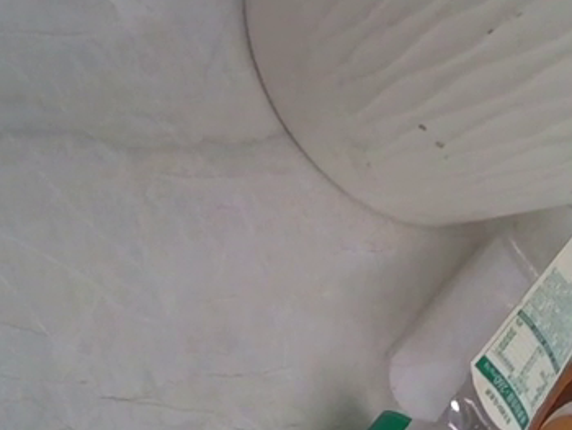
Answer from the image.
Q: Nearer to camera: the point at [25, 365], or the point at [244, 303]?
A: the point at [25, 365]
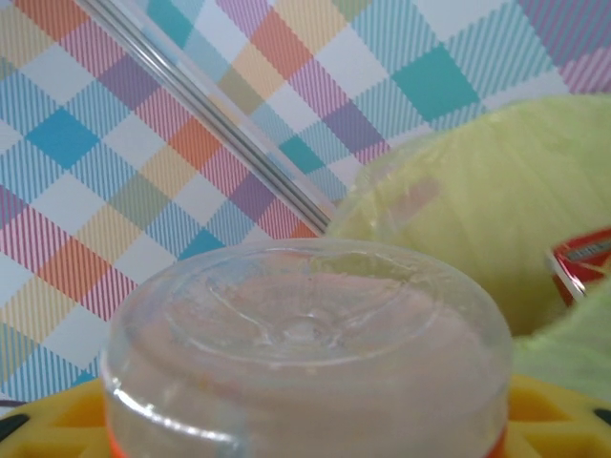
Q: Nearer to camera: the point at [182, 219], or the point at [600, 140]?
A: the point at [600, 140]
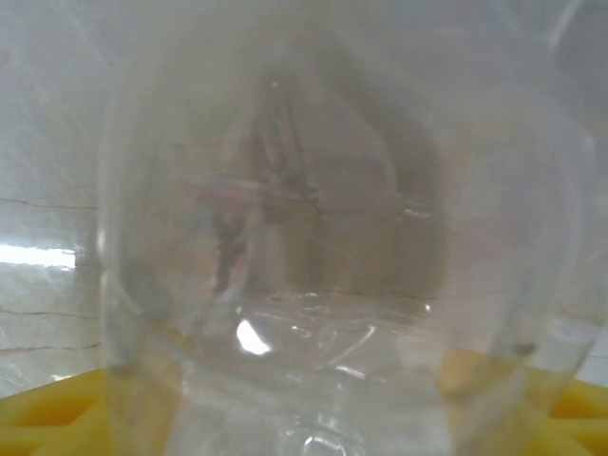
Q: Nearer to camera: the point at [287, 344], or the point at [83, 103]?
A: the point at [83, 103]
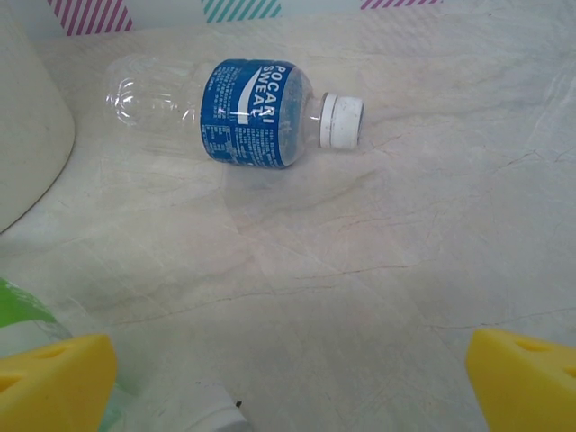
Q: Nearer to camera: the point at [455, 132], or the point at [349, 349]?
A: the point at [349, 349]
